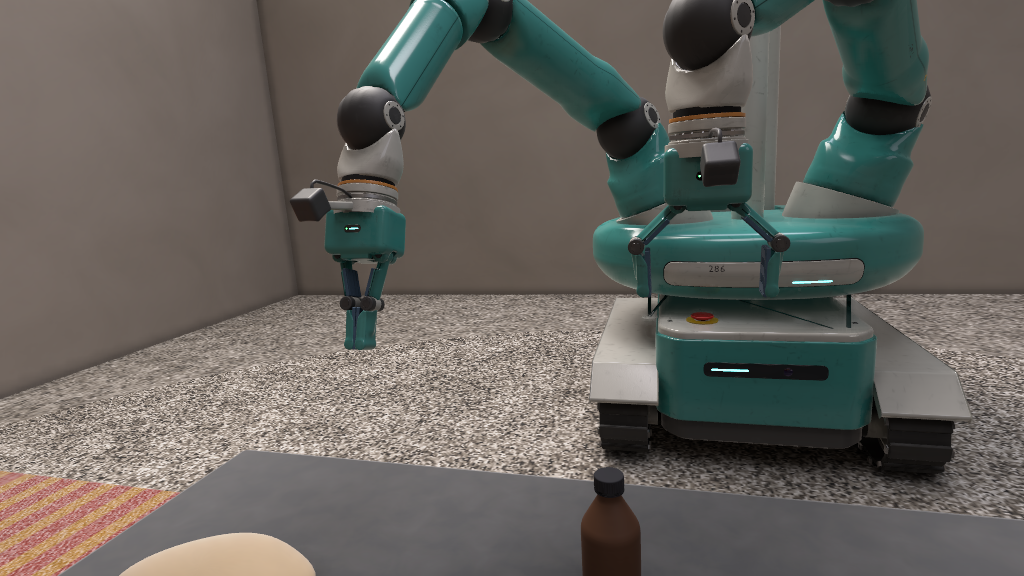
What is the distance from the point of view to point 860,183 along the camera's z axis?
82.5 centimetres

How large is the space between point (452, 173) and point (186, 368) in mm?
1123

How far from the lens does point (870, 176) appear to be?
82.0 centimetres

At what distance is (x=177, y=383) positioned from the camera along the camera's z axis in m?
1.37

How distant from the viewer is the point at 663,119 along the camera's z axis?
1.88m

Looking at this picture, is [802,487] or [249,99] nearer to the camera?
[802,487]

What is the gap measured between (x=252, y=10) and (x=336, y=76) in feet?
1.38

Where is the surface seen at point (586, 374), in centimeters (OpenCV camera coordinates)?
(17.1, 19.9, 126.1)

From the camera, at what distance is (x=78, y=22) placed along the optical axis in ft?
4.99

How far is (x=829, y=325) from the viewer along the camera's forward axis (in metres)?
0.79

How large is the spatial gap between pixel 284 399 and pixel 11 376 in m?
0.75

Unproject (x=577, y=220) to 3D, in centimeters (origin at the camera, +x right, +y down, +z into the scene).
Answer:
(24.2, -25.0, 202.9)

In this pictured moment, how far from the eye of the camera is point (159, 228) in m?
1.76

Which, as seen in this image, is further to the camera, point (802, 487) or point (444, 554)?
point (802, 487)

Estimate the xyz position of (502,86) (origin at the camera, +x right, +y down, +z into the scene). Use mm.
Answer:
(-35, -734, 1999)

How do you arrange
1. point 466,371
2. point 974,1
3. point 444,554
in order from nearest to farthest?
point 444,554 < point 466,371 < point 974,1

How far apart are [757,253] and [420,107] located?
5.297 ft

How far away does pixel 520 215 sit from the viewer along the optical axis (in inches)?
81.97

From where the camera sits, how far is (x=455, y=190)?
2130 millimetres

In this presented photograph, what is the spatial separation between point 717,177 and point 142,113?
6.240 feet

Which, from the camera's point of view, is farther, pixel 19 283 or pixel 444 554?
pixel 19 283

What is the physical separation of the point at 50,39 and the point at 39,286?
2.147 ft

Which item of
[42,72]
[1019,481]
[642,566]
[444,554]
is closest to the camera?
[642,566]
